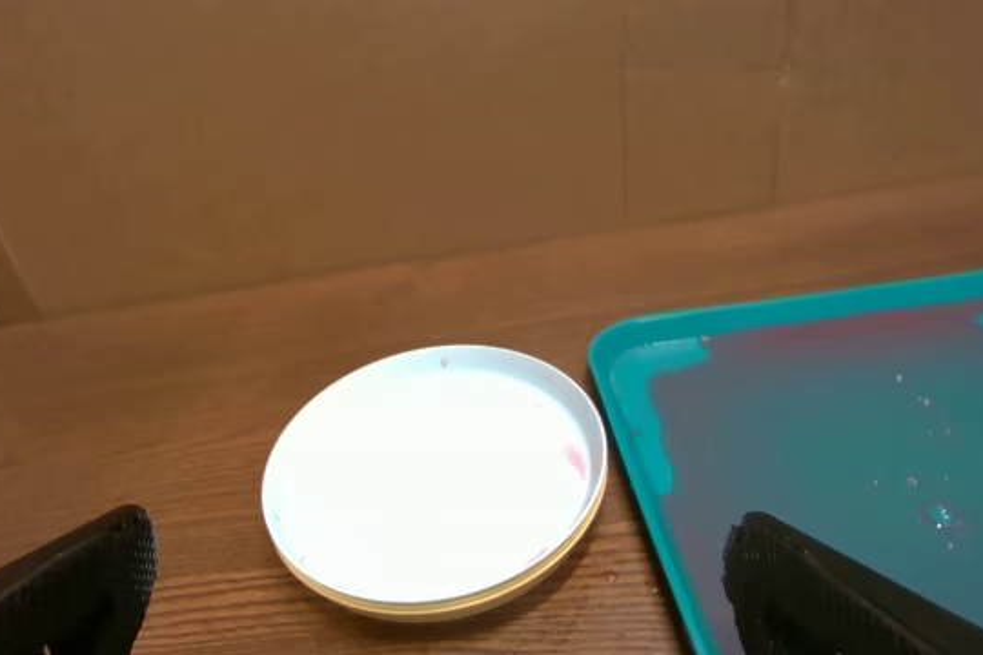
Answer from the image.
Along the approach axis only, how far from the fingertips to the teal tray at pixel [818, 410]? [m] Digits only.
0.210

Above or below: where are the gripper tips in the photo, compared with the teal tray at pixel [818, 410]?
below

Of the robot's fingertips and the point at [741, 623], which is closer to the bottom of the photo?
the point at [741, 623]

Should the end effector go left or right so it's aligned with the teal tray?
right

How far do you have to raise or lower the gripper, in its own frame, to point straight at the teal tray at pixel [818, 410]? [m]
down: 0.116

